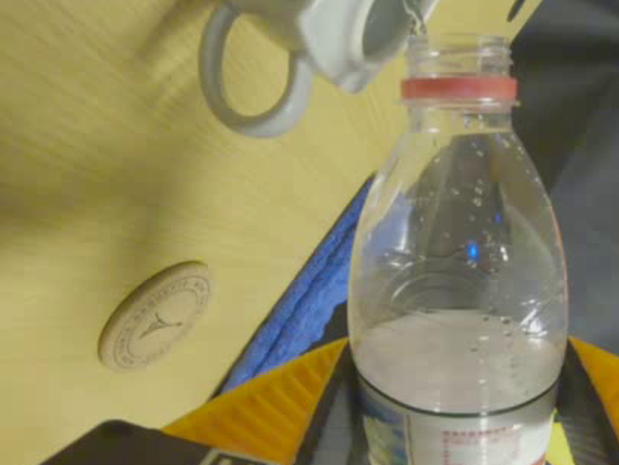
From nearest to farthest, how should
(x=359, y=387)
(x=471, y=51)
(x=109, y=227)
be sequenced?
(x=471, y=51)
(x=359, y=387)
(x=109, y=227)

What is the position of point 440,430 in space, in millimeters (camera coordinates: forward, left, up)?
(115, -29, -59)

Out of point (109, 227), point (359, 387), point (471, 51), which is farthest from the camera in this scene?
point (109, 227)

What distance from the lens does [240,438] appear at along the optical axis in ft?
0.333

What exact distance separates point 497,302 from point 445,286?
0.042 ft

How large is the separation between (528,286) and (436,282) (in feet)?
0.072

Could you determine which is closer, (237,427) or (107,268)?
(237,427)

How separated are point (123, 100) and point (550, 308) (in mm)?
152

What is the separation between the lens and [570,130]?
0.663 m

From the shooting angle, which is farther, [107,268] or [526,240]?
[107,268]

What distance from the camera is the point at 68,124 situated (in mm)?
143

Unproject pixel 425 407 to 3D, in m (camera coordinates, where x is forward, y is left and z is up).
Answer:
(0.114, -0.025, -0.051)

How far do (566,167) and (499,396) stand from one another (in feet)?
2.155

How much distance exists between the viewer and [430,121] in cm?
10.9

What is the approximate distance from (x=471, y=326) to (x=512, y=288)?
0.014m

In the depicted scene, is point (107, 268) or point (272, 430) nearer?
point (272, 430)

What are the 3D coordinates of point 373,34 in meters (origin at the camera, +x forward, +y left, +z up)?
(0.122, -0.015, 0.060)

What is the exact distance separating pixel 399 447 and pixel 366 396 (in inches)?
0.75

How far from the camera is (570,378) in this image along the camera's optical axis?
0.114 m

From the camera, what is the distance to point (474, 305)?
0.107 m

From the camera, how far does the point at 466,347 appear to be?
0.109 m

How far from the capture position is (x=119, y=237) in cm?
21.3

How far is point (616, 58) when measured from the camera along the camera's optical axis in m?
0.693
